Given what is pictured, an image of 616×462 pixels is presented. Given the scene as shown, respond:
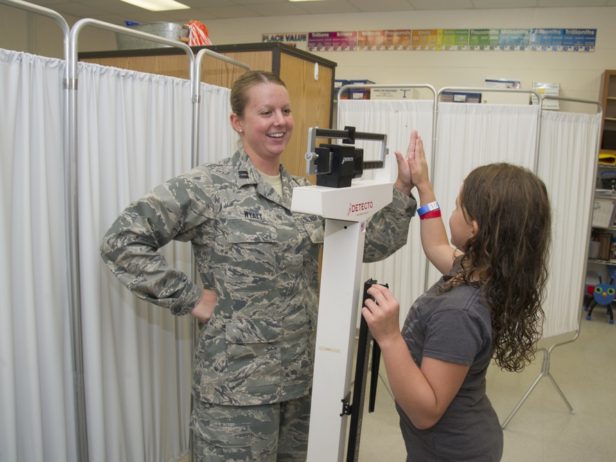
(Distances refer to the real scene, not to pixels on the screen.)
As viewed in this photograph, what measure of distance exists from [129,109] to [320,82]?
1.28 meters

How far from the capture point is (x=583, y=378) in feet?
12.3

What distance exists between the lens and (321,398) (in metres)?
1.15

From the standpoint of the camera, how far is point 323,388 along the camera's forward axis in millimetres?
1146

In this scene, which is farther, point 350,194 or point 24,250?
point 24,250

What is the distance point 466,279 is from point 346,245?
0.88ft

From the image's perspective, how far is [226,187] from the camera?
1550 mm

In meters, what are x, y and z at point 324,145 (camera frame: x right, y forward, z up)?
(0.03, 1.09, 0.18)

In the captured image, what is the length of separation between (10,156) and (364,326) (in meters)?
1.04

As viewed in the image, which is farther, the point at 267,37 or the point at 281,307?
the point at 267,37

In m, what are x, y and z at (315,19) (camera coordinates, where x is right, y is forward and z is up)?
(0.10, 6.76, 2.70)

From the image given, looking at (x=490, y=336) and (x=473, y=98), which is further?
(x=473, y=98)

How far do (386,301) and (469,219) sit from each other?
255 mm

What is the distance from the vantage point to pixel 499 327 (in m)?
1.13

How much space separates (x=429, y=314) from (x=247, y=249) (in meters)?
0.60

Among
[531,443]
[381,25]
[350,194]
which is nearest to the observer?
[350,194]

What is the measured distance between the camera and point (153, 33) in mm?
2522

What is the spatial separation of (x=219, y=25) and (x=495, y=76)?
147 inches

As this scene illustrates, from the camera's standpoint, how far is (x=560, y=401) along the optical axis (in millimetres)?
3380

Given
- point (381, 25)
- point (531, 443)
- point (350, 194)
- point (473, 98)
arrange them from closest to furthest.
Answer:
point (350, 194), point (531, 443), point (473, 98), point (381, 25)

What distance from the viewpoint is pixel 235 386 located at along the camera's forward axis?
153cm

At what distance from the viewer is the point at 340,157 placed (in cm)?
105

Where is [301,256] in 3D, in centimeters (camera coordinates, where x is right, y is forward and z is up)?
(-2, 158, -8)
